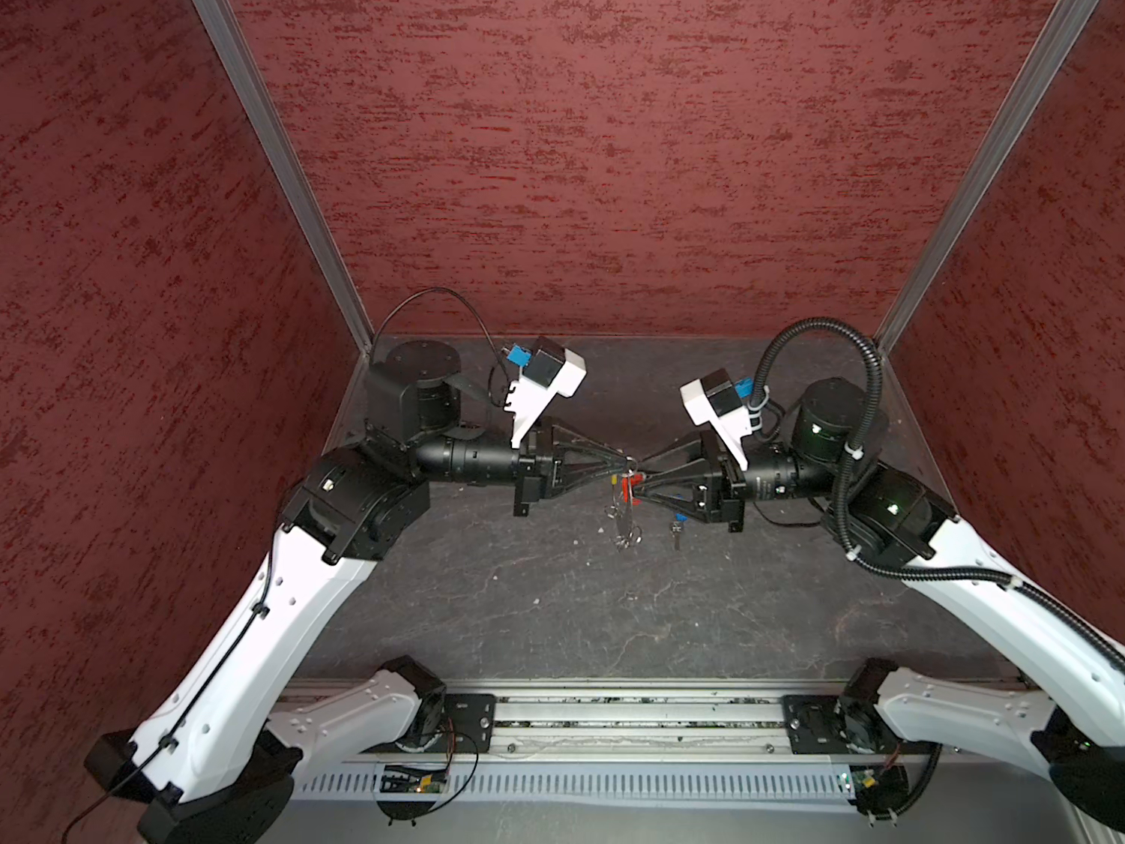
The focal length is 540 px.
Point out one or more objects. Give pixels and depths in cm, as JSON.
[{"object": "blue capped key", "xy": [680, 519], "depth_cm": 95.1}]
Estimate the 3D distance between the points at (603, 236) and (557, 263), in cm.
11.7
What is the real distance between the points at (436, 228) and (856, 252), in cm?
83.5
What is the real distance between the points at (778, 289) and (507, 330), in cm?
61.8
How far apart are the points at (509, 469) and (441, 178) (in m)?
0.698
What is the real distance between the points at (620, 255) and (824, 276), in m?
0.433
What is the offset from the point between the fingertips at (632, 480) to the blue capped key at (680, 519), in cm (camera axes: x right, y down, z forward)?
10.6, 13.5, 40.7
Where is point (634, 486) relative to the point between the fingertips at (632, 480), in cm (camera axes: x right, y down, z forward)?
0.1, 0.4, -1.3
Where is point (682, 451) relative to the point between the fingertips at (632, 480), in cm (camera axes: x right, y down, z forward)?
5.0, -2.9, 0.0
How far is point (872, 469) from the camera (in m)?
0.525
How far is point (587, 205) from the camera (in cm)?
100.2
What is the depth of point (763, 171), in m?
0.955
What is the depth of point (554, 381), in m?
0.455
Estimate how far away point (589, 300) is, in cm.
118.6
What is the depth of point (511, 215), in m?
1.022
